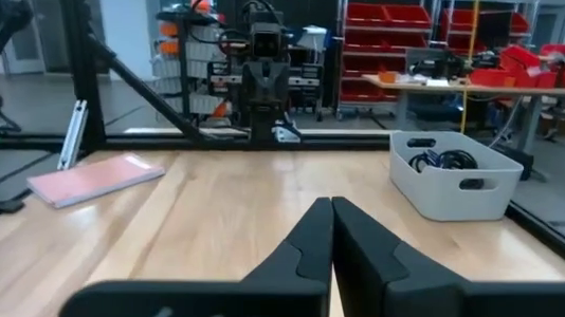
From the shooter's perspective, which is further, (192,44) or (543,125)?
(543,125)

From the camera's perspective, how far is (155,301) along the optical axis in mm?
36

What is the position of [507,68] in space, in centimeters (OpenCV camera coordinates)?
(168.4, -67.7, 246.6)

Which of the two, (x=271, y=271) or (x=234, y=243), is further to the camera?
(x=234, y=243)

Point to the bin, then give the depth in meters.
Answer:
(452,194), 0.445 meters

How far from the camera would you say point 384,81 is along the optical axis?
2478mm

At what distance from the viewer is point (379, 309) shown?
6.1cm

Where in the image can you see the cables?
[437,156]

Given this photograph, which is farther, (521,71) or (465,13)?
(465,13)

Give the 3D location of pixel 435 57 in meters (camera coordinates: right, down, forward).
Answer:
(1.207, -0.797, 2.630)

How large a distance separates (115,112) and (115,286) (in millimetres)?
4635

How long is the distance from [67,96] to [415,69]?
454.3 centimetres

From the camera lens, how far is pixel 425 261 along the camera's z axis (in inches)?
2.54

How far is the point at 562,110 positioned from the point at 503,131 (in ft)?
3.539

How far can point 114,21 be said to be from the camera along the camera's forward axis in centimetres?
482.5

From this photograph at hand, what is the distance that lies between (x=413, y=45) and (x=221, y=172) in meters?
4.049

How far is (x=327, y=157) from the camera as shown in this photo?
70.0cm

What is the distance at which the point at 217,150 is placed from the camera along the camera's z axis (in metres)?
0.730

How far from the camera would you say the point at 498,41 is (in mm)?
3547
